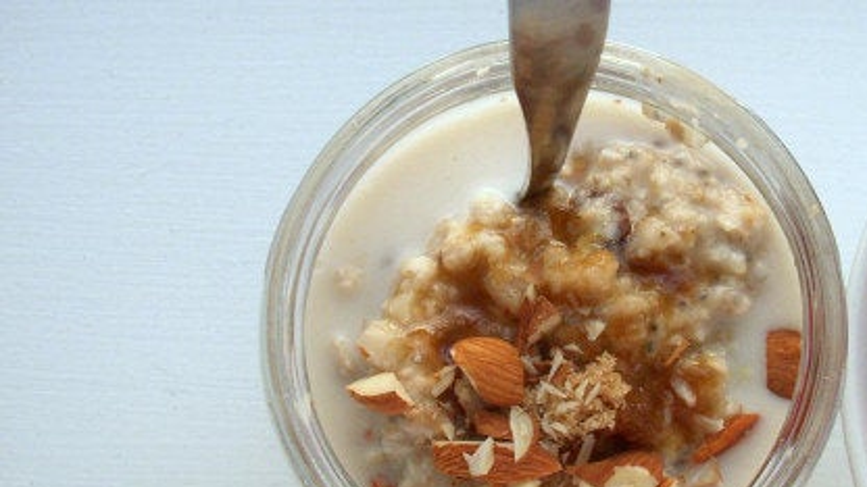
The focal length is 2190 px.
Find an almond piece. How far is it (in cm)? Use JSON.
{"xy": [499, 460], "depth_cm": 31.5}
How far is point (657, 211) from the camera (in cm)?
32.5
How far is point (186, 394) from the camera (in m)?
0.362
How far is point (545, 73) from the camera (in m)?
0.295
